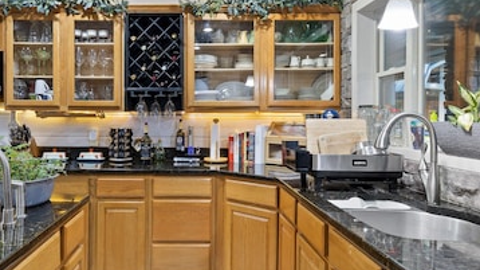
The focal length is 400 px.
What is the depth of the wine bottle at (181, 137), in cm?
352.1
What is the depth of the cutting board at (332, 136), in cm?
246.5
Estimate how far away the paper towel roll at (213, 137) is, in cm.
340.0
